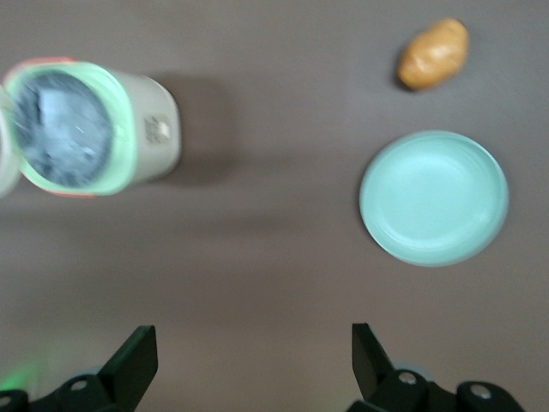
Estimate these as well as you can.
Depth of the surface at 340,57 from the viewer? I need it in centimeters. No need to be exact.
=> Approximately 47 centimetres.
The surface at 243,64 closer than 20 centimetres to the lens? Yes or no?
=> No.
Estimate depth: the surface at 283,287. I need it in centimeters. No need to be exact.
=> Approximately 58 centimetres.
